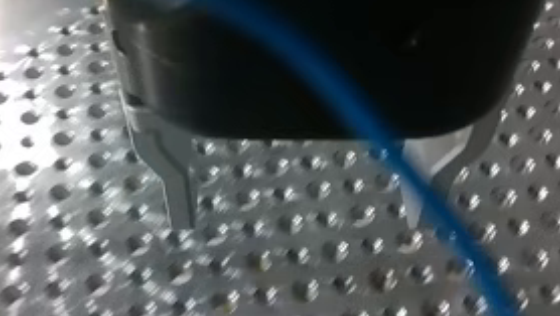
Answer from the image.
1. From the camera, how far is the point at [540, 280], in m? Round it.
0.22 metres
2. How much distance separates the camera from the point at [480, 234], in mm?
231 millimetres
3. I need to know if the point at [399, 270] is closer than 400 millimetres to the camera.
yes
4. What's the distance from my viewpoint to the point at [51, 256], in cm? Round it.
22 centimetres
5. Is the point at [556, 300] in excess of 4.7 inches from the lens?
yes
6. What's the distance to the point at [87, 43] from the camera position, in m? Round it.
0.29 metres
